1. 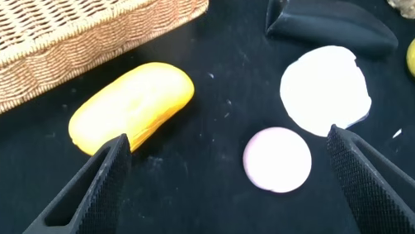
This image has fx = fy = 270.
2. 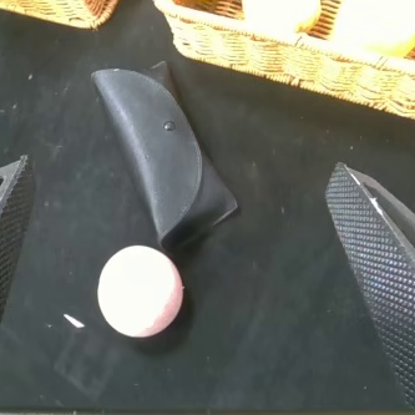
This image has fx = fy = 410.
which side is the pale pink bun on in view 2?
left
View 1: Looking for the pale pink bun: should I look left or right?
right
